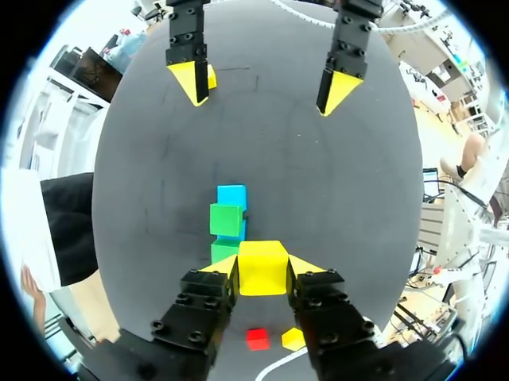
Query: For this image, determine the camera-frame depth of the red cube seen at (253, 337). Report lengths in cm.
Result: 19.4 centimeters.
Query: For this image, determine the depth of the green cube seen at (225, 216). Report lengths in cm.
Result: 16.1 centimeters.
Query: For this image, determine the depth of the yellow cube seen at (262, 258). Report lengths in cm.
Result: 10.0 centimeters.
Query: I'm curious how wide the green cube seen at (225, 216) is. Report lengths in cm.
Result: 3.2 centimeters.
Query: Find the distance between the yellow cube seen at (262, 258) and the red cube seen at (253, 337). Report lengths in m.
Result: 0.212 meters.
